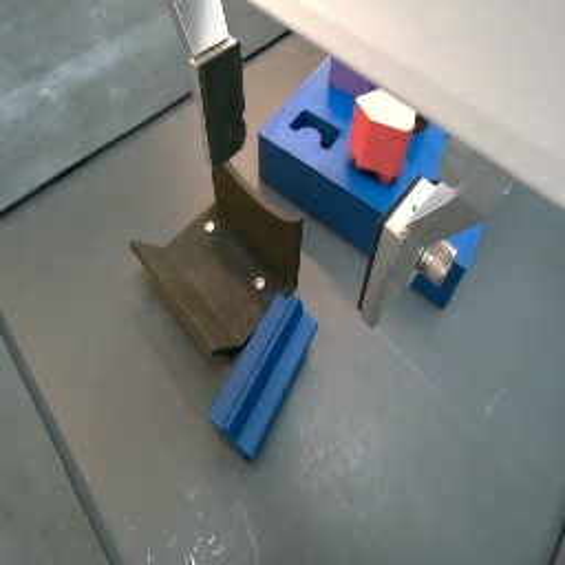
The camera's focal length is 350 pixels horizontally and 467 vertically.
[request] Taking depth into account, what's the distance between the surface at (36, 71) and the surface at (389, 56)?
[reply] About 455 mm, straight-line.
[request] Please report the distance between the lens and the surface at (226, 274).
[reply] Somewhere near 340 mm.
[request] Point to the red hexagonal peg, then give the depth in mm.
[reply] (380, 135), 306 mm
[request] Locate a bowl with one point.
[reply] This image doesn't seem to have a bowl in it.
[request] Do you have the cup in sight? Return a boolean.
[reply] False
